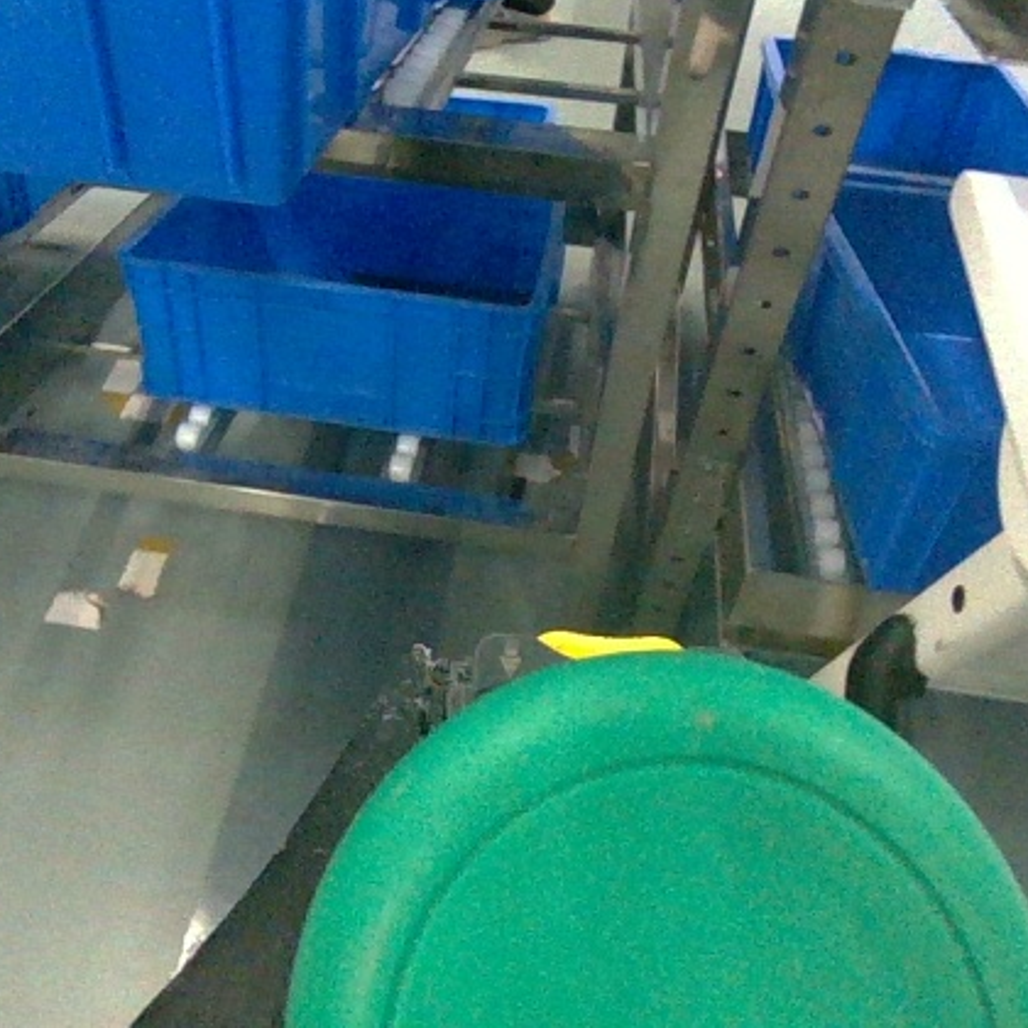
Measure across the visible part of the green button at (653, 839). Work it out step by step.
True size ≈ 4.1 cm
Edge pixels: (341, 839), (990, 839)
Apparent size = 990 - 341 = 649 px
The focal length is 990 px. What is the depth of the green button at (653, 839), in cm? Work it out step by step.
Depth = focal length × true size / apparent size = 990 × 4.1 / 649 = 6.3 cm
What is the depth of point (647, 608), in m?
1.11
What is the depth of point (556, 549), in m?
0.99
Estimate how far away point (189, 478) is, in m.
0.98
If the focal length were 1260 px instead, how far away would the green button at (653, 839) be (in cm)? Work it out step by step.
Depth = focal length × true size / apparent size = 1260 × 4.1 / 649 = 8.0 cm
